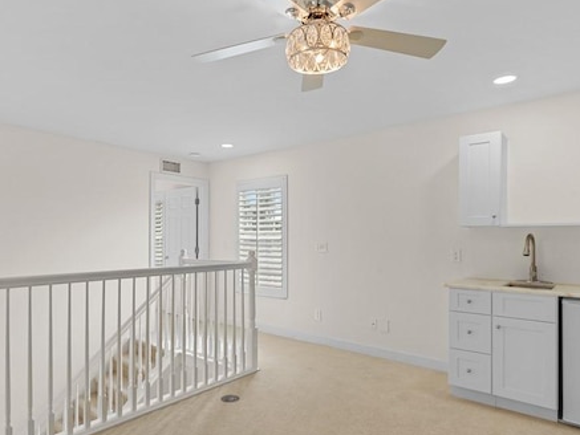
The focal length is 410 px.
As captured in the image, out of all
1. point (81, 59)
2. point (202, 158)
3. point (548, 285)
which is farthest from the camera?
point (202, 158)

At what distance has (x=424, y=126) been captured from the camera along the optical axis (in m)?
4.16

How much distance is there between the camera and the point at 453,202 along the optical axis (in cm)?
396

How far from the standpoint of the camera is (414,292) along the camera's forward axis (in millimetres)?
4148

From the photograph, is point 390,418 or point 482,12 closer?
point 482,12

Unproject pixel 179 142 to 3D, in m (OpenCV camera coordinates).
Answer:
(-1.32, -0.89, 4.85)

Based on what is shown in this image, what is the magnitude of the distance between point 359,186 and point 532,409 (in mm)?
2569

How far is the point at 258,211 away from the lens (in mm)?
5575

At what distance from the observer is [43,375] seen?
4.05m

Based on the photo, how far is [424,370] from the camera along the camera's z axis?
395 centimetres

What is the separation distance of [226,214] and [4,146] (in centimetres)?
285

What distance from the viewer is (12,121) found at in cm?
390

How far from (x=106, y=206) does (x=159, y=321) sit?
8.11 feet

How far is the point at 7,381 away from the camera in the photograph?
2.05 metres

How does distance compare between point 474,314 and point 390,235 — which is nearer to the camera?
point 474,314

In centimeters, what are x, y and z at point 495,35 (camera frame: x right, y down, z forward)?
(116, -103, 245)

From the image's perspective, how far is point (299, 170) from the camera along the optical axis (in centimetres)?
515

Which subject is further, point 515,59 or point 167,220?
point 167,220

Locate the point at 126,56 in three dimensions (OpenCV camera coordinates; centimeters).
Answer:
(-104, -102, 258)

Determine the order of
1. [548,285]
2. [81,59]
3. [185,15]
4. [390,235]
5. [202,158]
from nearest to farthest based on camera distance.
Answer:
[185,15] < [81,59] < [548,285] < [390,235] < [202,158]

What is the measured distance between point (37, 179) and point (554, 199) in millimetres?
4899

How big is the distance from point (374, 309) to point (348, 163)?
1644 mm

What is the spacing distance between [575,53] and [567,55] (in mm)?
40
